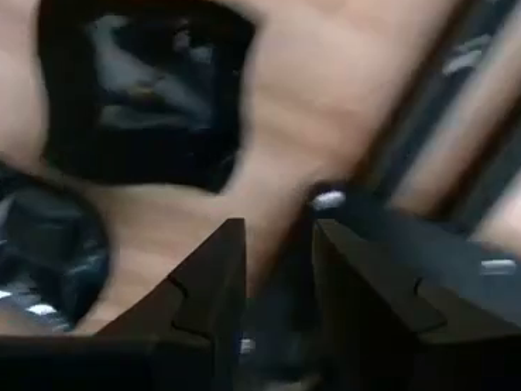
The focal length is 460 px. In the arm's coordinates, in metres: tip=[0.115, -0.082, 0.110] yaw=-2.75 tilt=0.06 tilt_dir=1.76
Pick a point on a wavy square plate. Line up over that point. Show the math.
Wavy square plate: pixel (140, 82)
Spot straight below the gripper: (266, 85)
Offset right in the picture: about -0.057 m
Offset up in the picture: about 0.009 m
Picture right, in the arm's axes = (cos(yaw), sin(yaw)) = (cos(-2.75), sin(-2.75)) = (-0.924, -0.382)
Picture up, in the arm's axes = (-sin(yaw), cos(yaw)) = (0.382, -0.924)
Move = offset right * picture right + offset up * picture up = -0.057 * (-0.924, -0.382) + 0.009 * (0.382, -0.924) = (0.056, 0.013) m
Goal = tip + move = (0.115, -0.082) + (0.056, 0.013) = (0.171, -0.069) m
Distance to move = sqrt(0.056^2 + 0.013^2) = 0.057 m
Lined up before the move (within 0.02 m)? 0.057 >= 0.02, so no
